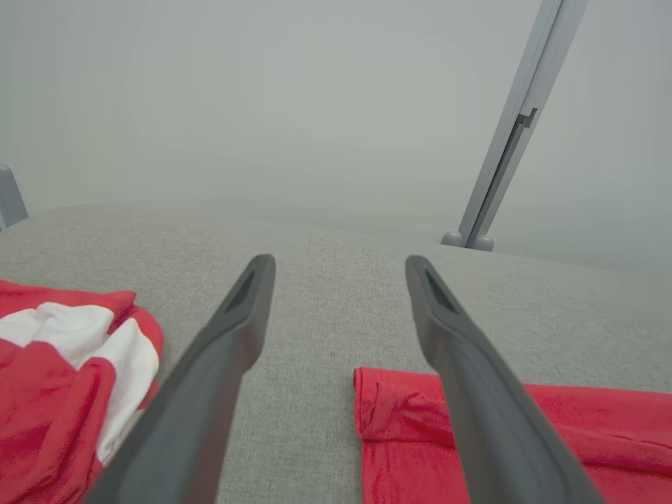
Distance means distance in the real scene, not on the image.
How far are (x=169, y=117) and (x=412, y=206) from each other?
48.8cm

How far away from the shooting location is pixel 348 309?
0.291 metres

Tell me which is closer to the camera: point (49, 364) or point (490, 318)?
point (49, 364)

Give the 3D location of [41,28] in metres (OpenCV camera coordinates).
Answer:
(-0.492, -0.373, 0.552)

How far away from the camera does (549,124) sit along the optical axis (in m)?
0.577

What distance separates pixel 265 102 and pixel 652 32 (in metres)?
0.637

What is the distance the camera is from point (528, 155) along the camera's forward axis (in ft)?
2.005

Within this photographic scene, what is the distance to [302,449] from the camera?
0.193 meters

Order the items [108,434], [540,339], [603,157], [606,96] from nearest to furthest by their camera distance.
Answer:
1. [108,434]
2. [540,339]
3. [606,96]
4. [603,157]

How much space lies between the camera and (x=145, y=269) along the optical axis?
1.015ft

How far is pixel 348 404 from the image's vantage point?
0.714 feet

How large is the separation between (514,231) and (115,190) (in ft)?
2.743

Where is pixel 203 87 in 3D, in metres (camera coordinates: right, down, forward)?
(-0.229, -0.284, 0.590)

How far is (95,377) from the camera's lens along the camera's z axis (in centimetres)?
18.3

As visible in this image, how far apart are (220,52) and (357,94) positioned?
0.235 metres

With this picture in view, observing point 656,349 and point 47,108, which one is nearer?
point 656,349

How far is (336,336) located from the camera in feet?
0.863

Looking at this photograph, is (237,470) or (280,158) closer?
(237,470)

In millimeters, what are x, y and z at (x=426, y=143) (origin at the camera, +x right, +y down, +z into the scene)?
(166, -198, 615)

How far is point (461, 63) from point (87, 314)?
59.3cm

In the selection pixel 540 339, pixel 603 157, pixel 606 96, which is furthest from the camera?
pixel 603 157

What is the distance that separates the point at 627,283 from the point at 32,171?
1.050 metres

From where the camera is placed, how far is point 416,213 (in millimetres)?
695
